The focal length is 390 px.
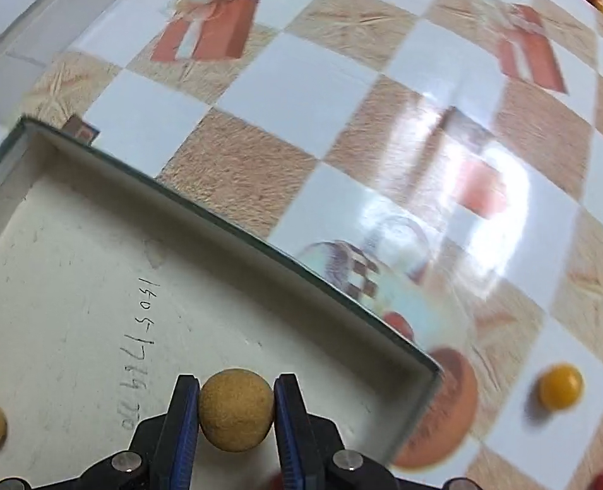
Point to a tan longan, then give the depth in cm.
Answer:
[235,417], 10.4 cm

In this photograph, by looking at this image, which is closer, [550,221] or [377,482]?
[377,482]

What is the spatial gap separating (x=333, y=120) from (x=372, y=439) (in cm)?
14.1

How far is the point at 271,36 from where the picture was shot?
199 millimetres

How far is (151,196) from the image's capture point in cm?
14.3

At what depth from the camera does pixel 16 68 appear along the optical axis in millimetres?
936

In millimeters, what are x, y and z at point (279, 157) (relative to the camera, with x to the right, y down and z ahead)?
(-9, -40, 175)

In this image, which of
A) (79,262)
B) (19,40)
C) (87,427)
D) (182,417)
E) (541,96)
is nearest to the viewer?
(182,417)

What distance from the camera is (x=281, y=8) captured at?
207 mm

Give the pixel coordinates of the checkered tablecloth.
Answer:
[370, 125]

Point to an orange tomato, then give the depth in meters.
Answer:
(558, 386), 0.129 meters

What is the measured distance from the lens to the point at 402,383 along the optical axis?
13.9cm

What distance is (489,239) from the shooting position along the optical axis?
0.164 meters

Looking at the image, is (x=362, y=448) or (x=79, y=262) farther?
(x=79, y=262)

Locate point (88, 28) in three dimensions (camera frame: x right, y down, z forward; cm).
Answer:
(-13.2, -15.1, 20.1)

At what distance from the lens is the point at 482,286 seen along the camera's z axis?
0.158m

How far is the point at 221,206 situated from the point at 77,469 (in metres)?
0.134

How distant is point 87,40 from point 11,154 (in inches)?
4.09

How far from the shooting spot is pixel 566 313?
0.505 ft

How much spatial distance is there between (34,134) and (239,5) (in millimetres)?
143
